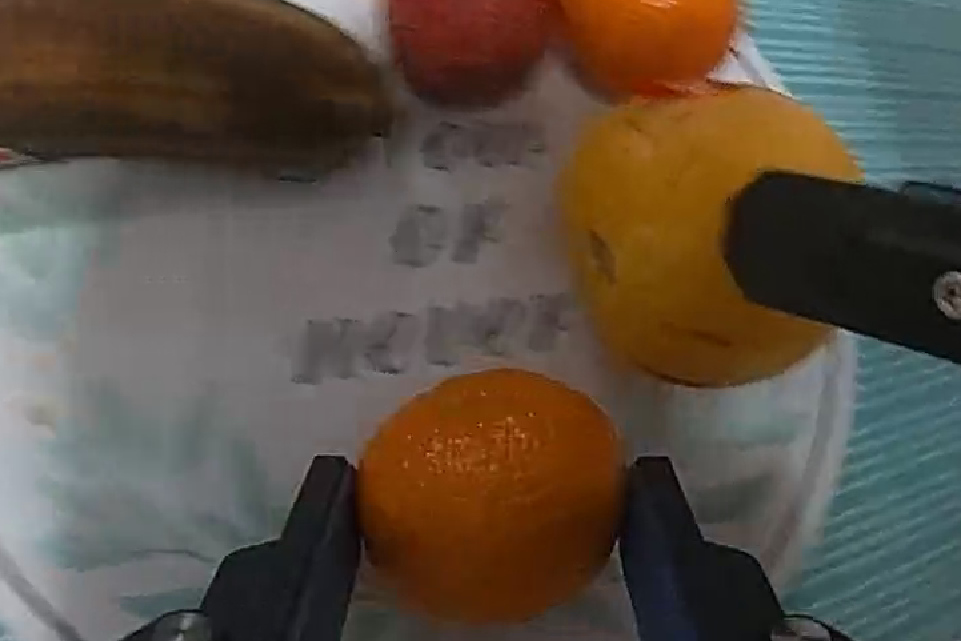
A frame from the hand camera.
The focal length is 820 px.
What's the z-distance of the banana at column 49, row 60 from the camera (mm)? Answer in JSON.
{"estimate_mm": 110}
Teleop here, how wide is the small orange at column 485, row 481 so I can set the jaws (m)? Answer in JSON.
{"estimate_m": 0.036}
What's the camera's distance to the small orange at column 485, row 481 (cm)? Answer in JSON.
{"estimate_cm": 10.4}
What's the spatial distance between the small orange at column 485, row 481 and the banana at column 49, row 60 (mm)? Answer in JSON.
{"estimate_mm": 90}
